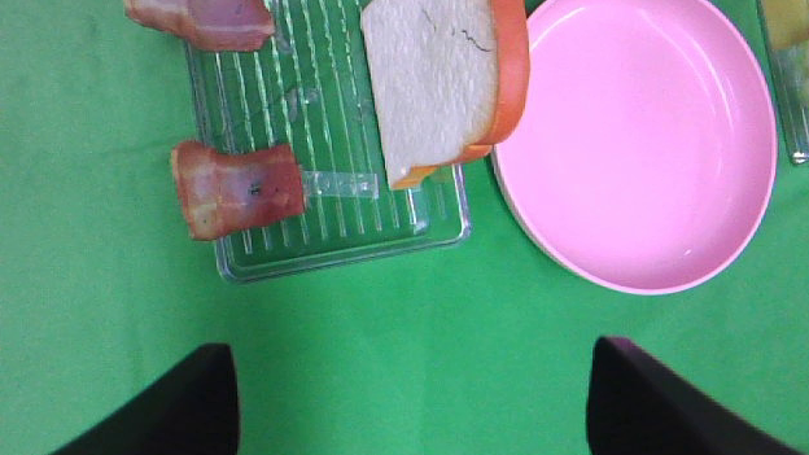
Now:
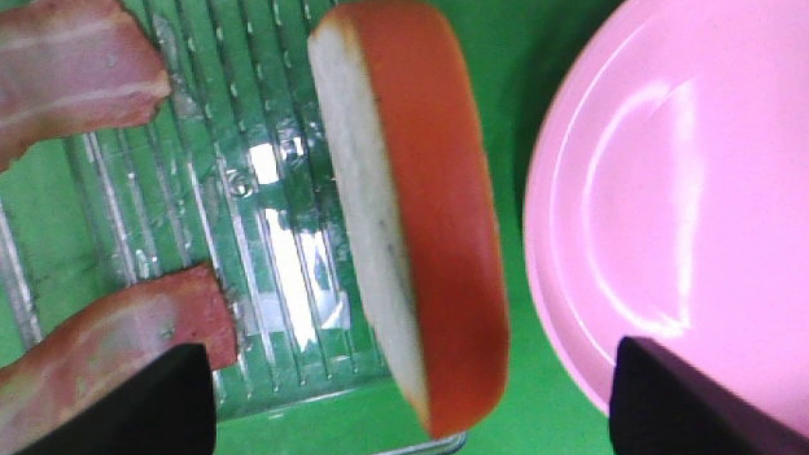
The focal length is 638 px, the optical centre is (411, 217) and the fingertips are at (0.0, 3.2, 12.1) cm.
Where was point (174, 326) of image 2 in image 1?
[261, 184]
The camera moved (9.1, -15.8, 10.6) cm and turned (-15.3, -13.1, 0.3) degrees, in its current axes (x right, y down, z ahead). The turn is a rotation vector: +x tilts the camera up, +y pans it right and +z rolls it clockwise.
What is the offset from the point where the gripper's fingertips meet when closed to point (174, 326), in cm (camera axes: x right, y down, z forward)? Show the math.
In image 1: (261, 184)
Lens distortion: small
Corrected for the turn = (261, 184) rotated by (15.3, 13.1, -0.3) degrees = (406, 10)
Shift in y = 10 - 326 = -316 px
Pixels from centre = 10 - 217 = -207 px
Depth = (focal length · move down - pixels from centre · move ahead) / shift = (638 · (-15.8) - (-207) · 10.6) / (-316) = (-10080.4 - (-2194.2)) / (-316) = -7886.2 / (-316) = 25.0 cm
Right of the camera = (x - centre x) · depth / focal length = (174 - 411) · 25.0 / 638 = -9.3 cm
Down from the camera = (y - centre y) · depth / focal length = (326 - 217) · 25.0 / 638 = 4.3 cm
Offset = (right, down, depth) - fingertips = (-9.3, 4.3, 25.0) - (0.0, 3.2, 12.1) = (-9.3, 1.1, 12.9) cm
Would the fingertips close on that exact spot? no
